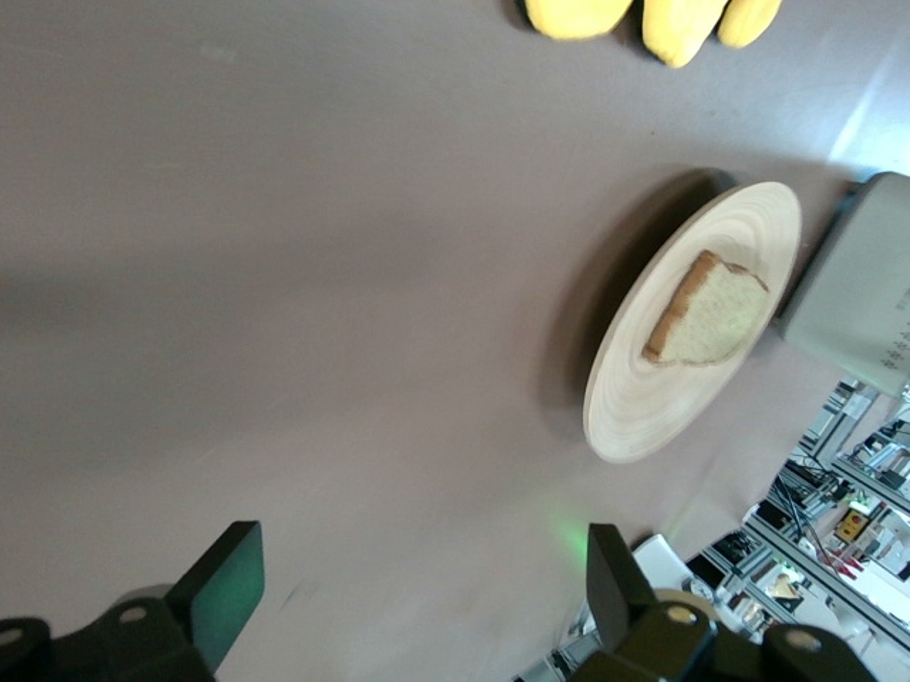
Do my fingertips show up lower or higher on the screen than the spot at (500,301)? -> Lower
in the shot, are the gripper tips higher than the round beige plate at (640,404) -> No
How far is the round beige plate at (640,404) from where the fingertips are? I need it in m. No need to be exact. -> Roughly 0.43 m
